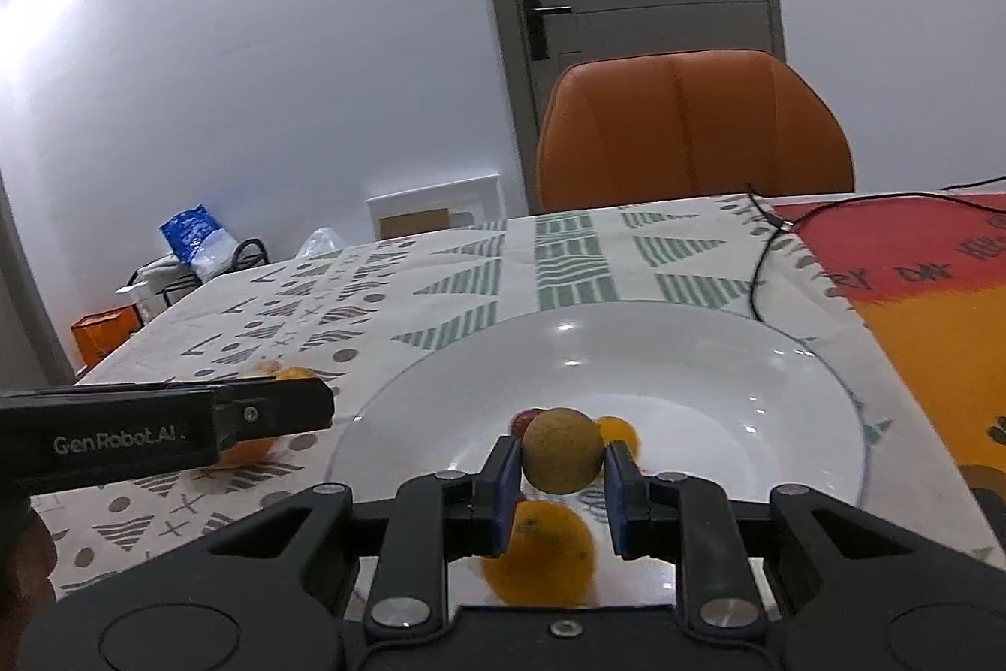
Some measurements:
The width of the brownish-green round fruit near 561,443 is 19 mm.
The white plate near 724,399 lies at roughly 241 mm from the camera.
